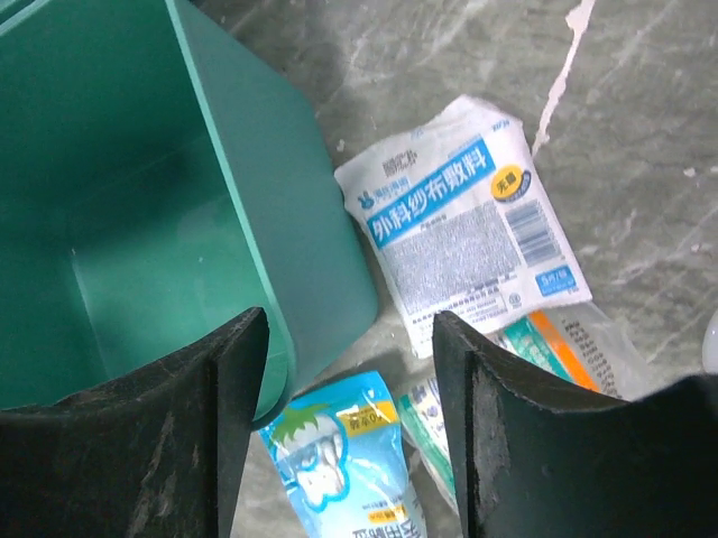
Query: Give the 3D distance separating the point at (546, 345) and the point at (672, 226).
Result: 0.082 m
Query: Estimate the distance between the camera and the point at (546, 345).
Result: 0.207 m
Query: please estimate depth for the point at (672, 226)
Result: 0.207 m
